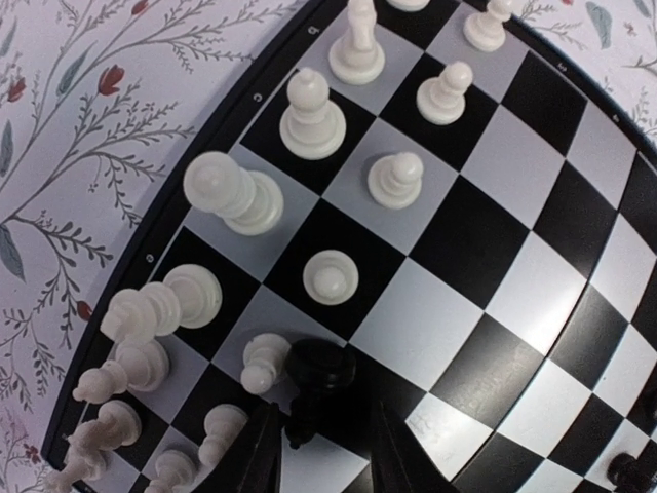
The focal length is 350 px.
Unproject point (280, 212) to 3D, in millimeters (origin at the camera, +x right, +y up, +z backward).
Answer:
(-13, 9, -102)

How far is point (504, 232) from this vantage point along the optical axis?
0.103 m

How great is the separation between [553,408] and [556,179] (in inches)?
3.30

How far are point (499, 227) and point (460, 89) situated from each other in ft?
0.148

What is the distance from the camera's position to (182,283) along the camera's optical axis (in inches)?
3.68

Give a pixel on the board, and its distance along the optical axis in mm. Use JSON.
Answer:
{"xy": [482, 164], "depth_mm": 104}

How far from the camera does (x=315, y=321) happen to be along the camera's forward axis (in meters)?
0.103

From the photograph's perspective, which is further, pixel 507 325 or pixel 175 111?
pixel 175 111

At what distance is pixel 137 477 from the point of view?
0.104 m

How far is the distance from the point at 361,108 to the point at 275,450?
107mm

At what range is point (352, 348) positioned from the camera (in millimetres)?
103

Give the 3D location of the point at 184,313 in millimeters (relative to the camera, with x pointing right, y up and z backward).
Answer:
(-40, -20, -92)

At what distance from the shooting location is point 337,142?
100mm

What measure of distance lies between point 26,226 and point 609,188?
9.97 inches

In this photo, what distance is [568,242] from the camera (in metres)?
0.103

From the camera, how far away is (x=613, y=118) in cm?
10.4
